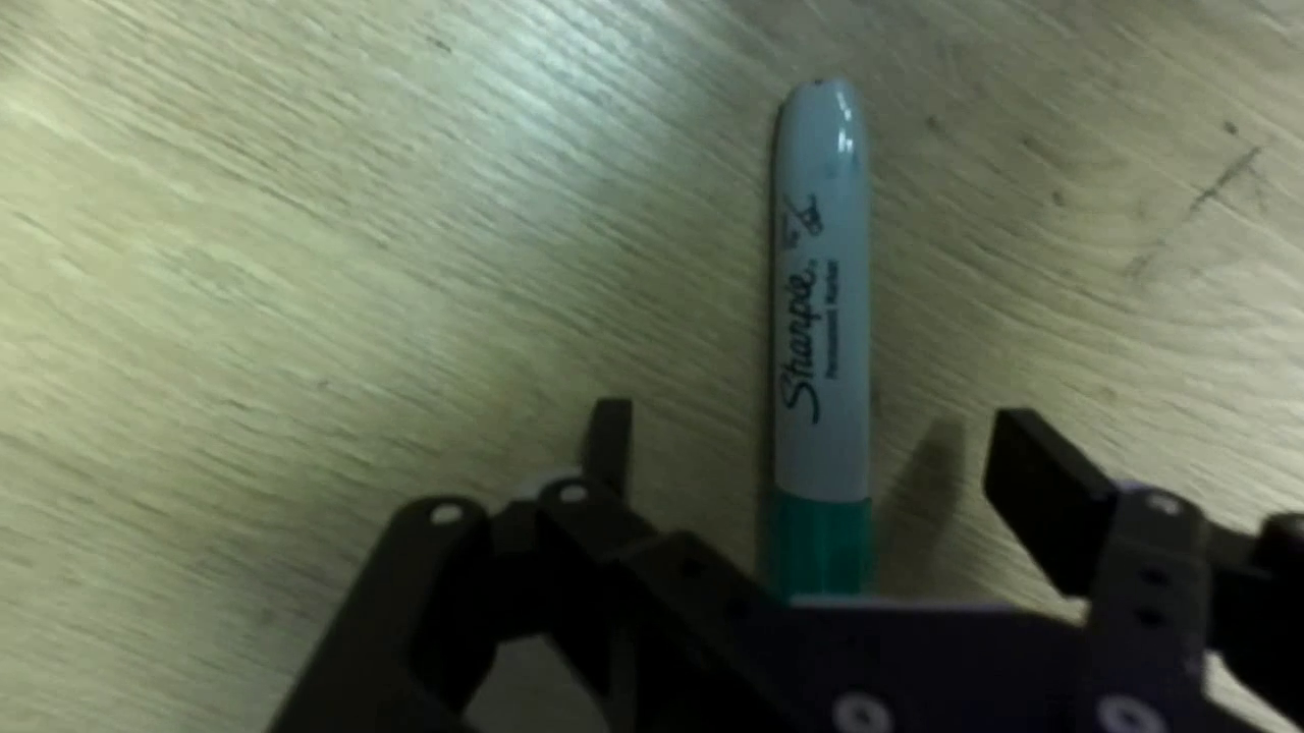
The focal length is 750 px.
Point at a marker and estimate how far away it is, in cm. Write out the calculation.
Position in the image: (821, 551)
Endpoints: (773, 339), (869, 339)
Size in pixels = 869 - 773 = 96 px
Actual size ≈ 2.1 cm
Distance from the camera = focal length * actual size / size in pixels = 750 * 2.1 / 96 = 16.4 cm
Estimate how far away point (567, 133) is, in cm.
16.1
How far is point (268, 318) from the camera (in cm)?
15.1
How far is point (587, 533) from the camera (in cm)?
10.8
